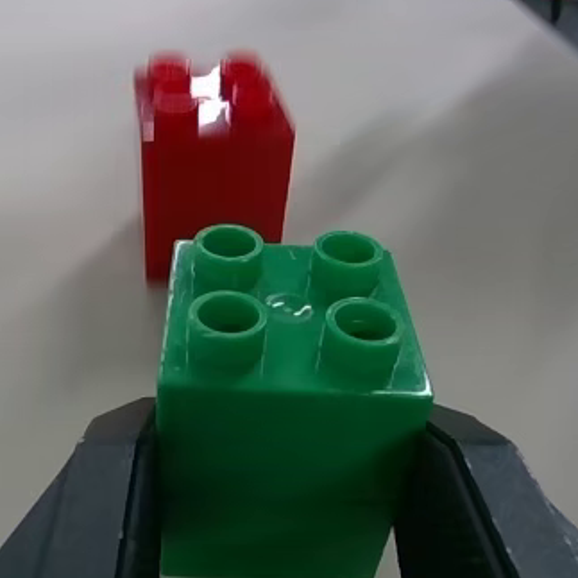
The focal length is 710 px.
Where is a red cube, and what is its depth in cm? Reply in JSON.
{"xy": [215, 131], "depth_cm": 14.0}
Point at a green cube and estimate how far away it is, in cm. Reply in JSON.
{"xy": [294, 392], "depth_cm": 8.3}
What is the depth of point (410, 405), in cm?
8.4
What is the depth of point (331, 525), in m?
0.098
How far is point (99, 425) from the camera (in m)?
0.089
